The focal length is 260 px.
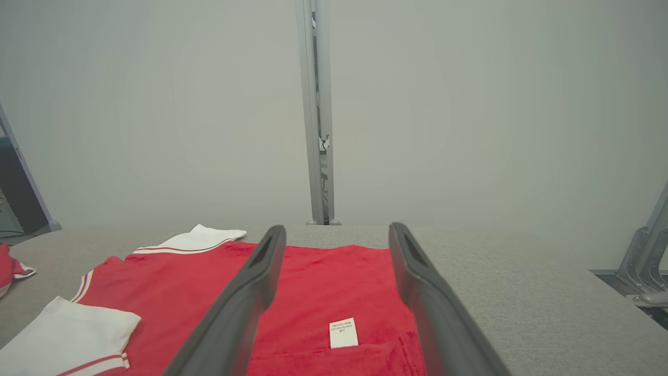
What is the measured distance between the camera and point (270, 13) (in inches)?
24.35

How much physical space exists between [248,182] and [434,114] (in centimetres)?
55.4

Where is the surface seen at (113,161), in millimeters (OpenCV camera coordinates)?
(-685, -144, 780)

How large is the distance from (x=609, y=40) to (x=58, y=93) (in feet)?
4.855

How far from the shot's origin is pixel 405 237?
0.318 ft

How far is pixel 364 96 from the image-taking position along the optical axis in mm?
671

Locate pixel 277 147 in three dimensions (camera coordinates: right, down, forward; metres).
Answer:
(-0.161, -0.172, 0.728)

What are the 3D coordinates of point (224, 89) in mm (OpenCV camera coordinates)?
(-296, -319, 686)

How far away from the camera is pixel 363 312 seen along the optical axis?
275 mm

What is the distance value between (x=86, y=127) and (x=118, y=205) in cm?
25.1

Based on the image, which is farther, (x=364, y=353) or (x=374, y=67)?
(x=374, y=67)

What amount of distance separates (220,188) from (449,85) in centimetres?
69.9

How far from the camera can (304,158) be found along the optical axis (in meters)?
0.734

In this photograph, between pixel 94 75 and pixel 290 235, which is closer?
pixel 290 235

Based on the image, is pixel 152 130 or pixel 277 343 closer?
pixel 277 343

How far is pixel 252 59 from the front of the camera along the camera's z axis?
65.6 centimetres

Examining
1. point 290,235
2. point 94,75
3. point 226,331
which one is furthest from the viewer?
point 94,75

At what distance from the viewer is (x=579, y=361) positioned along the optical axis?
0.222m

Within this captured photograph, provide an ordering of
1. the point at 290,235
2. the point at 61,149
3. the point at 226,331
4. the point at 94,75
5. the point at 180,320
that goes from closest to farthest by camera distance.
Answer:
the point at 226,331 → the point at 180,320 → the point at 290,235 → the point at 94,75 → the point at 61,149

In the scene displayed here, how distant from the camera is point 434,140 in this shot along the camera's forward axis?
0.688m

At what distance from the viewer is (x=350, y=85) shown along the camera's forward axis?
66.5 centimetres

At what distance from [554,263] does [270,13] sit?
776 mm

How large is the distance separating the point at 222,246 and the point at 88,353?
7.52 inches
